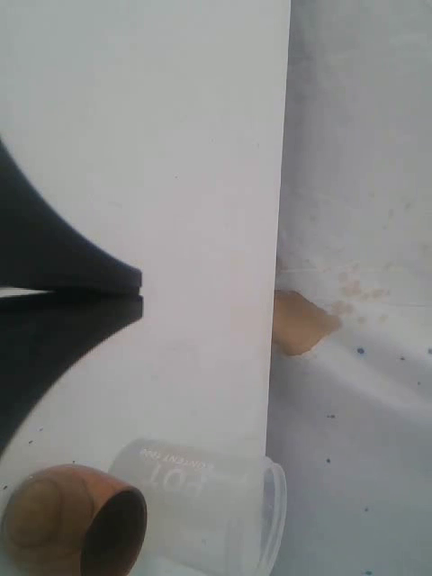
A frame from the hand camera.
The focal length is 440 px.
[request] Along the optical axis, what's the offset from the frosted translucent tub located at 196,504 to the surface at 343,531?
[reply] 360 millimeters.
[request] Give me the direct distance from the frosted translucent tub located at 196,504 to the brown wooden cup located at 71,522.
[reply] 106 millimeters.
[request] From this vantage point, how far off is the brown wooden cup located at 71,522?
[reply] 278 millimeters.
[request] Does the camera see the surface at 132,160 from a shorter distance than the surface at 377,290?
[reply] Yep.
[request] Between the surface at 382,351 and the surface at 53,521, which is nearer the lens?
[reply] The surface at 53,521.
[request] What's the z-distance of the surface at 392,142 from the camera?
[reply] 712 millimeters.
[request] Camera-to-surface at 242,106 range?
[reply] 613 millimeters.
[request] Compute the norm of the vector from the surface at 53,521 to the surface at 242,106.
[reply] 532 millimeters.
